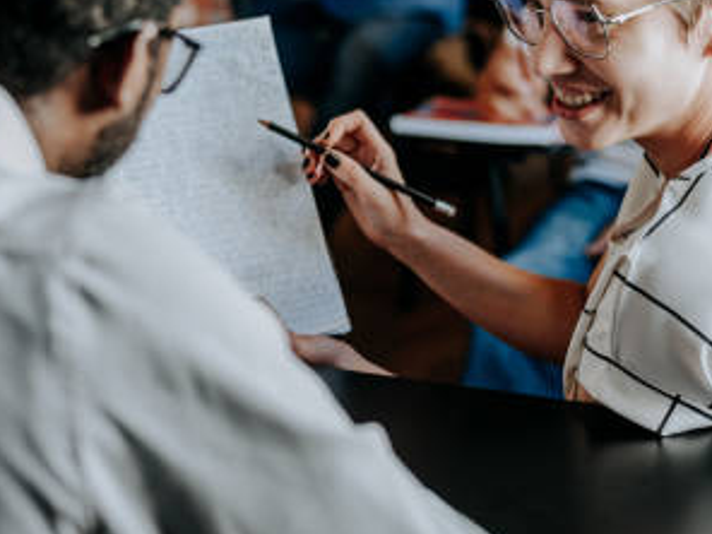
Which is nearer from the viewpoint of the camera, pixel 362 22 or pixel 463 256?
pixel 463 256

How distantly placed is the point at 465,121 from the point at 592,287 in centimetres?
144

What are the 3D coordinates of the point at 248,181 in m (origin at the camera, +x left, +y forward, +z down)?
(0.11, 1.57, -0.09)

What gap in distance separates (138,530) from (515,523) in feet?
1.66

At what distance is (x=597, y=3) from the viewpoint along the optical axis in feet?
4.75

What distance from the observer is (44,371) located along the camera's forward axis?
721 mm

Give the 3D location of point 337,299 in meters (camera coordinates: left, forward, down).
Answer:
(0.02, 1.61, 0.03)

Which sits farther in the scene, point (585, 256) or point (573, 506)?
point (585, 256)

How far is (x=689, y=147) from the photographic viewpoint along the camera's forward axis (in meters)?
1.51

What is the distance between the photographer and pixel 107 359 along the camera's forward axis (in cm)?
73

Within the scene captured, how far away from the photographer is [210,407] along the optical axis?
2.52ft

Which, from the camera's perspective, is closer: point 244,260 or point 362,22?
point 244,260

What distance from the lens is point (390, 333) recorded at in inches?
146

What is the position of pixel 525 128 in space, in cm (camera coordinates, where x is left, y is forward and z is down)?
(-32, 293, -27)

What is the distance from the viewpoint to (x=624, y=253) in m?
1.41

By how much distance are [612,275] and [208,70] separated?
465 mm

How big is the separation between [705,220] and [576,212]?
1.16m

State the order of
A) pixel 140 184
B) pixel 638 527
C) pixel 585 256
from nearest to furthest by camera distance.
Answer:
1. pixel 638 527
2. pixel 140 184
3. pixel 585 256

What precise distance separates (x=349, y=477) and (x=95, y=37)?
288 mm

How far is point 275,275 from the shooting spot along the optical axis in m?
1.59

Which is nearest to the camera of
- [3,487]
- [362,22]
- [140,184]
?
[3,487]

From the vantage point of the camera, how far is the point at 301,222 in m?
1.59

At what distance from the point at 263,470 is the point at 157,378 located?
0.08 metres
